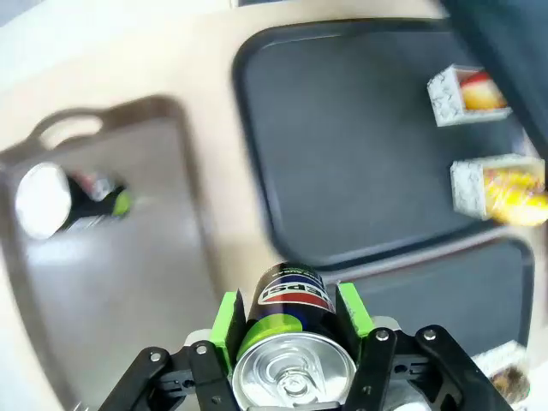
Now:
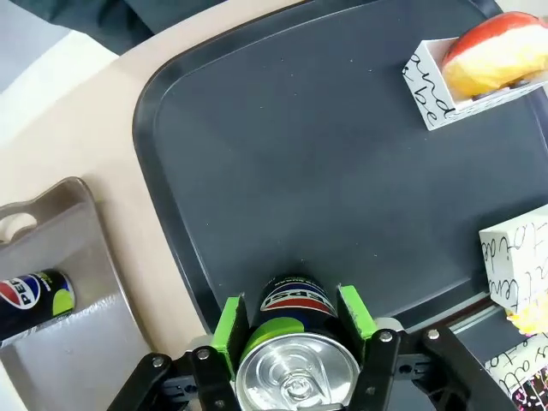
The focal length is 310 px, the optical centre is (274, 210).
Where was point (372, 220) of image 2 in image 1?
[394, 176]
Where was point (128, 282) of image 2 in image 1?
[194, 195]
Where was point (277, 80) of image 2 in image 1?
[347, 68]
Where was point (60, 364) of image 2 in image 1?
[82, 278]
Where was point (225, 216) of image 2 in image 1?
[295, 152]
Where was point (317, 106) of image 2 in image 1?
[371, 92]
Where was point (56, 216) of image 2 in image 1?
[128, 128]
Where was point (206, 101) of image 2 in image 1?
[294, 67]
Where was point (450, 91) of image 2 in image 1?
[462, 102]
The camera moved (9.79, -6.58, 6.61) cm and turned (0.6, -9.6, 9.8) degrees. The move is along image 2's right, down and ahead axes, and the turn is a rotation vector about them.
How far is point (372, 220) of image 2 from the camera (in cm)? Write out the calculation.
In image 1: (394, 176)
Lens distortion: too large to triangulate
Depth ~ 21.9 cm
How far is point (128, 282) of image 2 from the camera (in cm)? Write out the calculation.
In image 1: (194, 195)
Lens distortion: too large to triangulate
Depth ~ 24.7 cm
